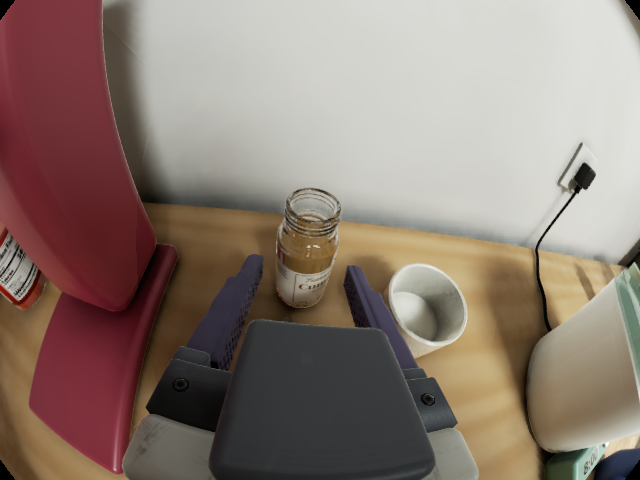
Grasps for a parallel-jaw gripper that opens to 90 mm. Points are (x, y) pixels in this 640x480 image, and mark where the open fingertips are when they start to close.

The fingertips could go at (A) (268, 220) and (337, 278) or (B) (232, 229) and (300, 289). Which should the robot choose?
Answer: A

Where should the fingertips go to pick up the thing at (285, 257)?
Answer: [[261, 234], [354, 250]]

